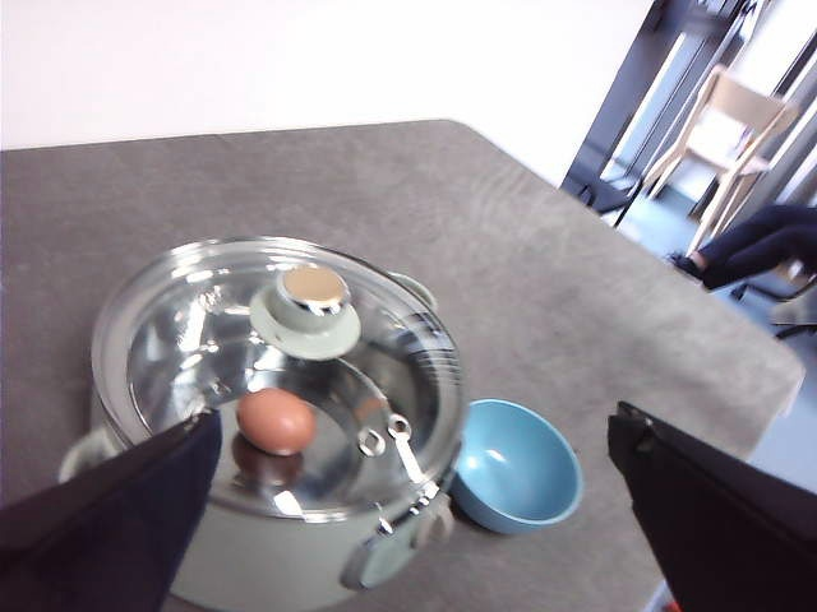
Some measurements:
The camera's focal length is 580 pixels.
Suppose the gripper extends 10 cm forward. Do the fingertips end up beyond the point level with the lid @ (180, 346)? No
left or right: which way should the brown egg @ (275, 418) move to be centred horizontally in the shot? Right
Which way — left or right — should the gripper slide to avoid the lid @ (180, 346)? Right
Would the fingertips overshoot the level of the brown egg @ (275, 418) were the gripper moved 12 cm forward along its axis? No
